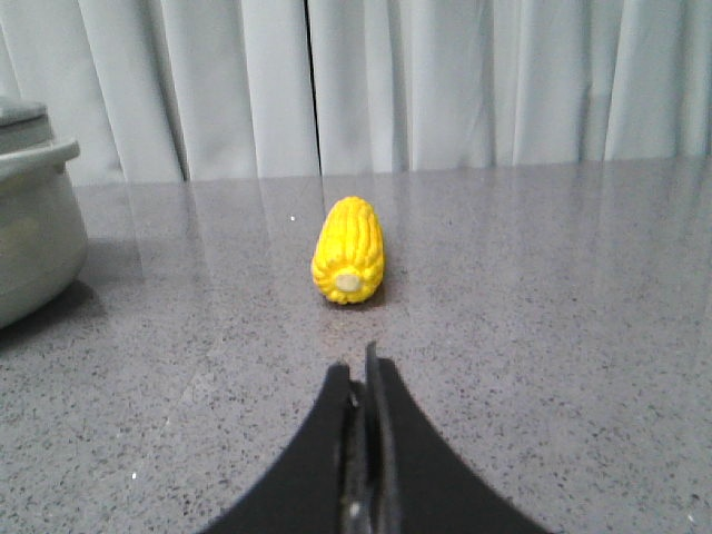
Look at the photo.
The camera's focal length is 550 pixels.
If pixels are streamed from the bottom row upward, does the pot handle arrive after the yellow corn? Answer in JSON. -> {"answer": "yes"}
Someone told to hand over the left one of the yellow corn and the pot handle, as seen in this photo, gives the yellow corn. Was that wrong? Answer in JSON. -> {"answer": "yes"}
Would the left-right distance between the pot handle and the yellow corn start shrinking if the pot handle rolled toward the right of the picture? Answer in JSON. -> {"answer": "yes"}
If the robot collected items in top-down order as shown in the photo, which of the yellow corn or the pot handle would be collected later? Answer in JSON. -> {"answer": "the yellow corn"}
